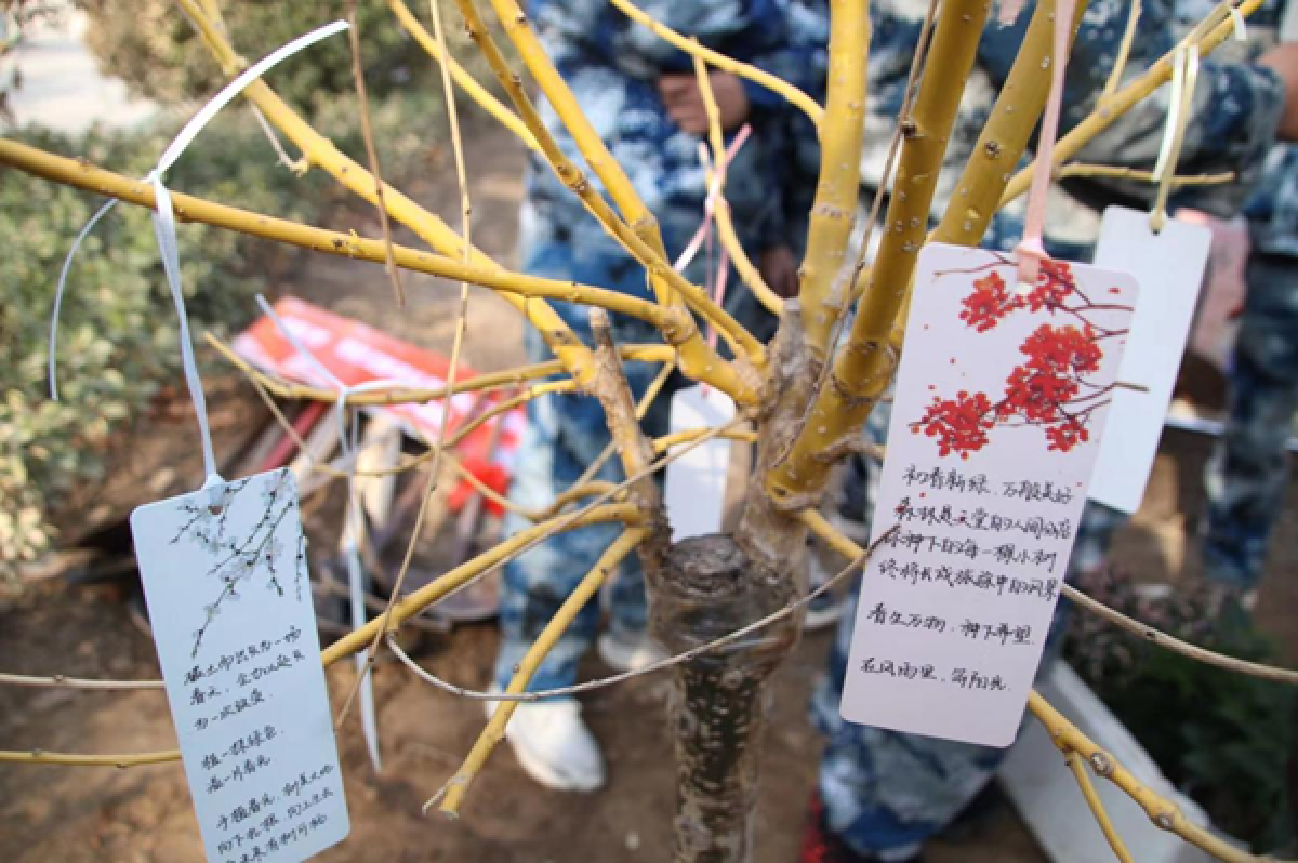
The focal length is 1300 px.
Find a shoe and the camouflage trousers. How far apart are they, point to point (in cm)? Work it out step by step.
Shoe: pixel (554, 745), depth ≈ 175.9 cm
Camouflage trousers: pixel (557, 472), depth ≈ 167.8 cm
Offset in the image plane ≈ 37.3 cm
Depth offset = 175.9 − 167.8 = 8.1 cm
Total distance = √(offset in the image plane² + depth offset²) = √(37.3² + 8.1²) = 38.2 cm
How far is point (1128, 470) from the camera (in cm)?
105.8
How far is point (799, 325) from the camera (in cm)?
95.1
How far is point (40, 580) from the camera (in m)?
2.00
